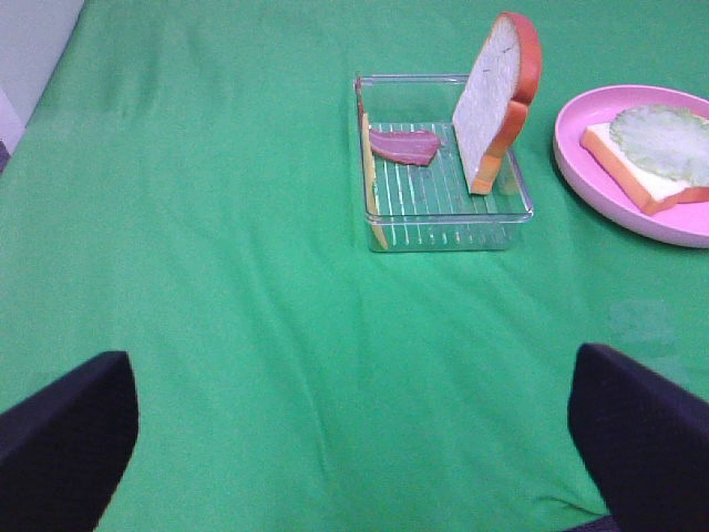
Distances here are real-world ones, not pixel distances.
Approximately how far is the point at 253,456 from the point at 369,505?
0.256 ft

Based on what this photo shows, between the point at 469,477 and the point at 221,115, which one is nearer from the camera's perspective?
the point at 469,477

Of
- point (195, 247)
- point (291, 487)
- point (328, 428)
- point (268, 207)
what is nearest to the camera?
point (291, 487)

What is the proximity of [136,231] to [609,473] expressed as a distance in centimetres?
42.9

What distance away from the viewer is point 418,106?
0.566m

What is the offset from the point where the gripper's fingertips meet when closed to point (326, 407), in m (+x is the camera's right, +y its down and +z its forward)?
(-0.017, 0.080, 0.248)

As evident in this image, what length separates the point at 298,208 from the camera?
0.487 m

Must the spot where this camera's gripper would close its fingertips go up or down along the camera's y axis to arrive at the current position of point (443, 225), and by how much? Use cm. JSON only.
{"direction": "up", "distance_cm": 4.5}

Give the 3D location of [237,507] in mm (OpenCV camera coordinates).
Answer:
(-68, 158, 328)

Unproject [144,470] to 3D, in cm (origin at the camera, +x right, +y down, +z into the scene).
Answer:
(-12.8, 14.1, 34.0)

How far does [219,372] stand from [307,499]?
10.4 centimetres

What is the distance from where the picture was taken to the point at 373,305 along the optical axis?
0.423 meters

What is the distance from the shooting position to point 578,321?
1.376 feet

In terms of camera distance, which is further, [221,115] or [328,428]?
[221,115]

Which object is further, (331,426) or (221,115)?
(221,115)

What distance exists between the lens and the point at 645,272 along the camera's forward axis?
453 millimetres

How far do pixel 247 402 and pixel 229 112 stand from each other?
0.322 m

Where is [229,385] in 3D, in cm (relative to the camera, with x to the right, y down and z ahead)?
(-8.4, 9.8, 37.7)

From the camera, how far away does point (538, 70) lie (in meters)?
0.421

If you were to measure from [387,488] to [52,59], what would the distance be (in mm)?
566

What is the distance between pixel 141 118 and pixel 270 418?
1.156ft

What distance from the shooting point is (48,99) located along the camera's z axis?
575 mm

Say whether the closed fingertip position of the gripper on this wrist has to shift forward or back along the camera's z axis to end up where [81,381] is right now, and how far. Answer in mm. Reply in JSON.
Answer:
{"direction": "back", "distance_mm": 21}

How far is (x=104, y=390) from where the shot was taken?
0.105 metres

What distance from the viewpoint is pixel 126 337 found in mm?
398

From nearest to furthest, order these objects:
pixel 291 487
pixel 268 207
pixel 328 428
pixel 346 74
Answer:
pixel 291 487 < pixel 328 428 < pixel 268 207 < pixel 346 74

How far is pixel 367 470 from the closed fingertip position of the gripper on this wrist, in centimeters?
24.9
